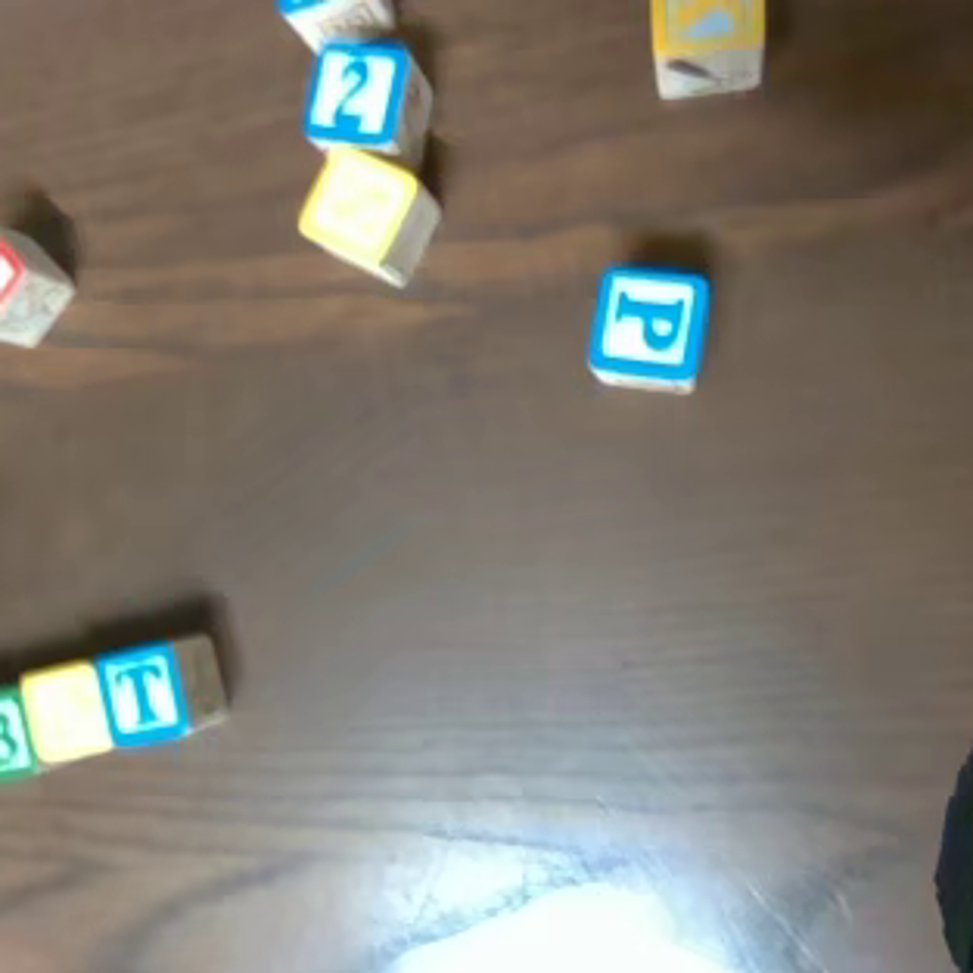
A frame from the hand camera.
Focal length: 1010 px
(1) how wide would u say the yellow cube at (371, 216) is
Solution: 0.040 m
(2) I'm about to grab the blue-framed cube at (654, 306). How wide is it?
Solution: 0.030 m
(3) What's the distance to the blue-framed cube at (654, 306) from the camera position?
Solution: 0.286 m
